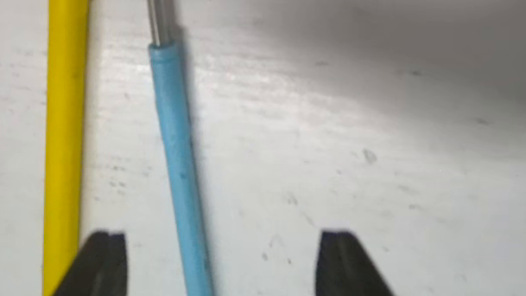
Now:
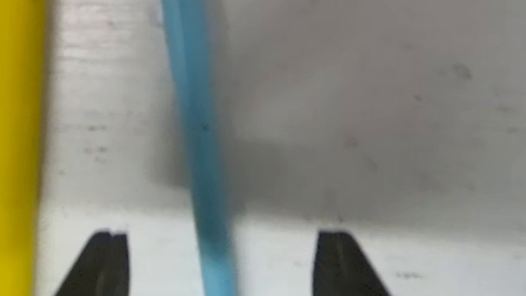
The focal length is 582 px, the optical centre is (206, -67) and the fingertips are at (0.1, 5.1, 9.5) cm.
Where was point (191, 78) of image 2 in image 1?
[175, 137]
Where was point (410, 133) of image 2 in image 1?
[335, 199]
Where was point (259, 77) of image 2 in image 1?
[223, 143]
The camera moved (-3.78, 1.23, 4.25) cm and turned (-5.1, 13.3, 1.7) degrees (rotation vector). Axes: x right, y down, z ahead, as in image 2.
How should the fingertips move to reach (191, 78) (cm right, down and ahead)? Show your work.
Same point in image 1: (175, 137)
Lens distortion: small
With the camera's turn undone = (175, 137) rotated by (5.1, -13.3, -1.7) degrees = (44, 90)
Disparity in x = 44 - 191 = -147 px
Pixels from centre = 44 - 206 = -162 px
Depth = (focal length · move right - pixels from centre · move ahead) / disparity = (582 · (-3.78) - (-162) · 4.25) / (-147) = (-2199.96 - (-688.5)) / (-147) = -1511.46 / (-147) = 10.3 cm
Right of the camera ≈ -0.3 cm
Down from the camera ≈ 2.4 cm
Offset = (right, down, depth) - fingertips = (-0.3, 2.4, 10.3) - (0.1, 5.1, 9.5) = (-0.4, -2.7, 0.8) cm
Between the fingers? no
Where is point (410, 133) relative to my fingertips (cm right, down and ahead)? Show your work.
Same point in image 1: (335, 199)
Lens distortion: small
With the camera's turn undone = (335, 199) rotated by (5.1, -13.3, -1.7) degrees = (202, 131)
Disparity in x = 202 - 410 = -208 px
Pixels from centre = 202 - 206 = -4 px
Depth = (focal length · move right - pixels from centre · move ahead) / disparity = (582 · (-3.78) - (-4) · 4.25) / (-208) = (-2199.96 - (-17)) / (-208) = -2182.96 / (-208) = 10.5 cm
Right of the camera ≈ 3.7 cm
Down from the camera ≈ 3.4 cm
Offset = (right, down, depth) - fingertips = (3.7, 3.4, 10.5) - (0.1, 5.1, 9.5) = (3.6, -1.7, 1.0) cm
Between the fingers? no
